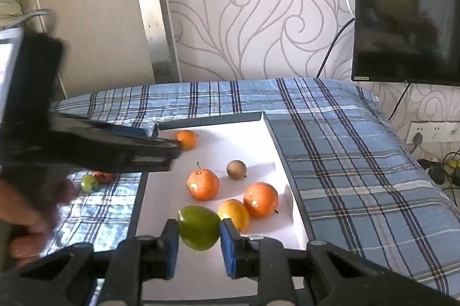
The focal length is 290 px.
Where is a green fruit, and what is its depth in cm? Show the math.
Position in the image: (200, 224)
Edge pixels: (198, 206), (198, 250)
Apparent size = 250 - 206 = 44 px
Actual size ≈ 2.3 cm
Distance = focal length * actual size / apparent size = 290 * 2.3 / 44 = 15.2 cm
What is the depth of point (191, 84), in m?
0.628
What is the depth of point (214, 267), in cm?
27.5
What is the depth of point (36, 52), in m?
0.130
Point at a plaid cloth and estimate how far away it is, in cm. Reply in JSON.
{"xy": [371, 201], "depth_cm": 30.9}
